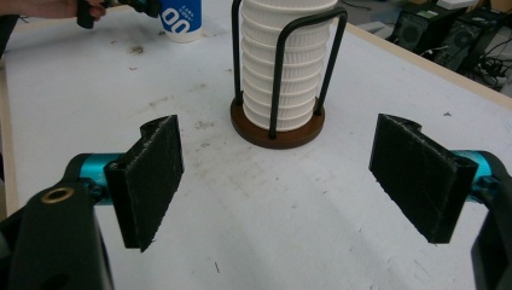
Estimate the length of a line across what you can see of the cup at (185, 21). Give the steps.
Real size ≈ 5.9 cm
Endpoints: (162, 21), (201, 21)
Size in pixels = 201 − 162 = 39 px
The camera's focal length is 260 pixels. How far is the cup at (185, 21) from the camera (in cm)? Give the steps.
Distance = focal length × real size / size in pixels = 260 × 5.9 / 39 = 39.3 cm
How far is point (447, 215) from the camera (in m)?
0.07
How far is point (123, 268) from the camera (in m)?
0.19
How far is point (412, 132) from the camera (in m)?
0.09
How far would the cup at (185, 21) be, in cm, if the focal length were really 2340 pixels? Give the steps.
Distance = focal length × real size / size in pixels = 2340 × 5.9 / 39 = 354.0 cm
